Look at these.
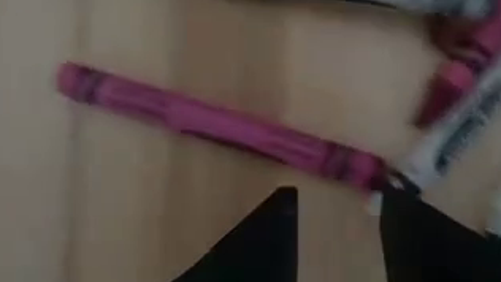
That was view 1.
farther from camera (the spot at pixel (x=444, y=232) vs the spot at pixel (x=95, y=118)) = spot at pixel (x=95, y=118)
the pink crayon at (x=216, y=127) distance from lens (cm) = 12.0
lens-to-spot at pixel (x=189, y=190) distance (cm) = 12.7
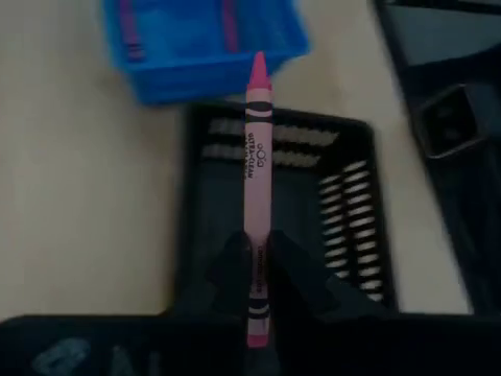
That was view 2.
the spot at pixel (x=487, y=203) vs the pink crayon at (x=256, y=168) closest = pink crayon at (x=256, y=168)
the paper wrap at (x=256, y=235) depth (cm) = 10.5
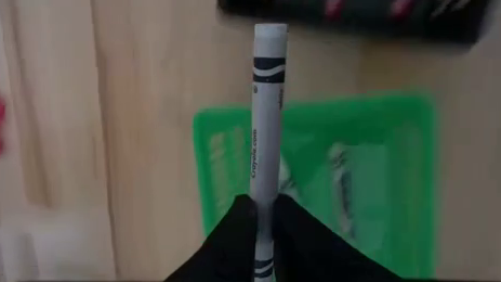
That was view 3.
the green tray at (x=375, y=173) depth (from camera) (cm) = 21.9
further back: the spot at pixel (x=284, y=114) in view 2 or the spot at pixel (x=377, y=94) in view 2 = spot at pixel (x=377, y=94) in view 2
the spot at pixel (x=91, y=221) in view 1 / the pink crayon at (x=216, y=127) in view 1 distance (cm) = 3.9
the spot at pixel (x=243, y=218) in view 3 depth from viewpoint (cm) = 8.6
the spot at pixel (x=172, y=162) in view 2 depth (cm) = 21.7
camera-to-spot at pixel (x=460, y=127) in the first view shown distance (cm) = 11.5
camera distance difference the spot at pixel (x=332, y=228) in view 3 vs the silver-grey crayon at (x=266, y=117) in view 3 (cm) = 14.4
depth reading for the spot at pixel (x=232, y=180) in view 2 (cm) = 22.1
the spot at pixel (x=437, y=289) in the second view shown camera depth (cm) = 24.2
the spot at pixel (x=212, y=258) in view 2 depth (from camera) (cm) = 20.3
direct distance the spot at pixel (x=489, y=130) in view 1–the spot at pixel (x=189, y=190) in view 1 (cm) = 7.5
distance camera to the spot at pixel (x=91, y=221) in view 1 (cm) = 13.0
